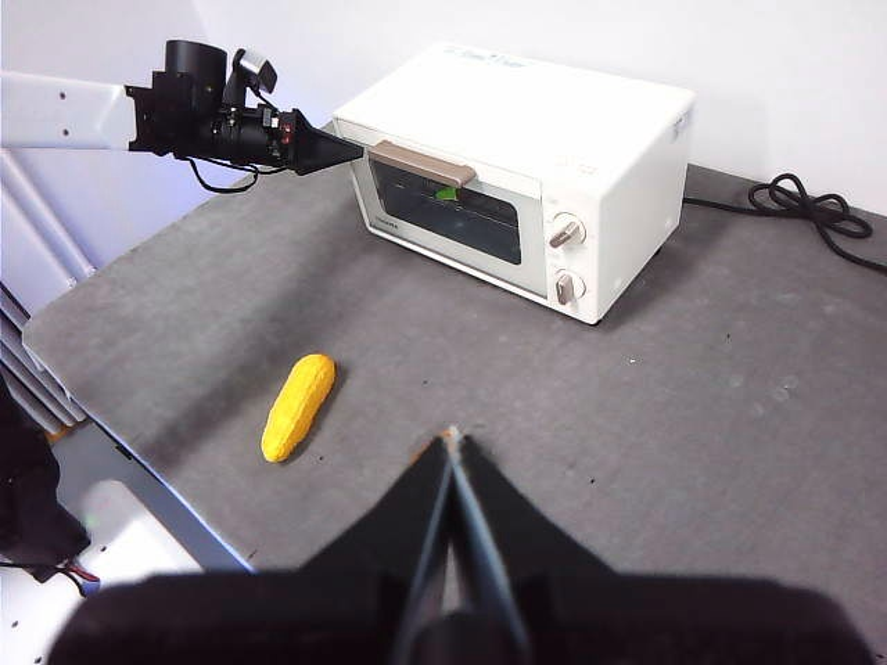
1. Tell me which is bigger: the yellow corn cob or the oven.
oven
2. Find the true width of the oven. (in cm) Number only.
26.3
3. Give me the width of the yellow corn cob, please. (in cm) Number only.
4.7
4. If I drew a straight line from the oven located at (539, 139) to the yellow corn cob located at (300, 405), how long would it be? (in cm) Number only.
37.2
